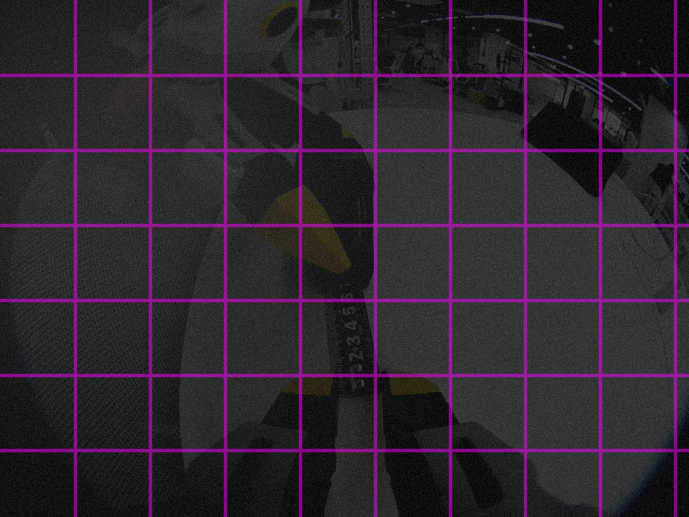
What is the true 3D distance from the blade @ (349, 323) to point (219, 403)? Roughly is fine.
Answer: Around 105 millimeters, point to point.
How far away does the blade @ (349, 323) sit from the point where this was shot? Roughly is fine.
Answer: Depth: 132 millimeters.
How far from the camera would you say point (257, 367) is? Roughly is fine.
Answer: Roughly 128 millimeters.
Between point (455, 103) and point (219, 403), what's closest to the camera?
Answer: Point (219, 403) is the nearer one.
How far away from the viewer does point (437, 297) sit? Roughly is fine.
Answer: Looks like 151 millimeters.
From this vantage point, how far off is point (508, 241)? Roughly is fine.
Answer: Estimated at 177 millimeters.
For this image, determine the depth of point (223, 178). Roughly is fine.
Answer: Close to 82 millimeters.
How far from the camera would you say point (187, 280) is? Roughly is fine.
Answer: The depth is 185 millimeters.
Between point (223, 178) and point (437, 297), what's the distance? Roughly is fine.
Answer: Roughly 146 millimeters in a straight line.
